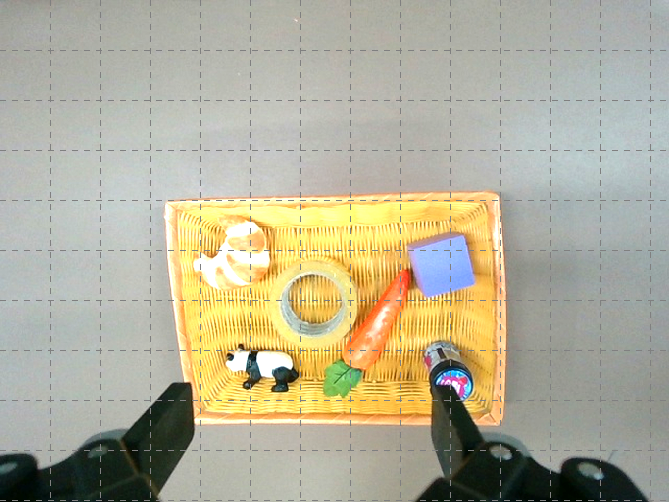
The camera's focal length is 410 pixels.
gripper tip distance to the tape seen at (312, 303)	39 cm.
